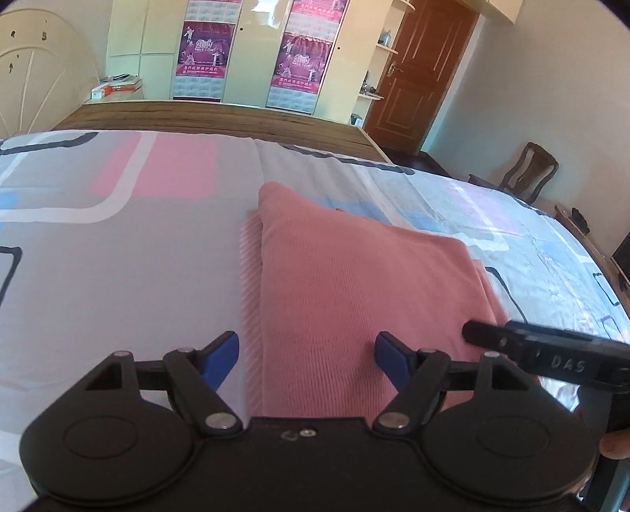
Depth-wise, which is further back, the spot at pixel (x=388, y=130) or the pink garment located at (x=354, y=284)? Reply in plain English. Probably the spot at pixel (x=388, y=130).
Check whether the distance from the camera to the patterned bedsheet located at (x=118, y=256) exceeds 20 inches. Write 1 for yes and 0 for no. 0
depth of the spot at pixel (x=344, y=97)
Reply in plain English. Roughly 86.6 inches.
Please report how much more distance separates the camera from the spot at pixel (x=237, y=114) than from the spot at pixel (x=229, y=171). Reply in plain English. Just about 47.0 inches.
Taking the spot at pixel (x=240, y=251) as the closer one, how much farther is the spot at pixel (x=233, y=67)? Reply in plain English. Just about 61.3 inches.
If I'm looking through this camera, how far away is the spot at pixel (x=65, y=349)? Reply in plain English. Maybe 5.5 inches.
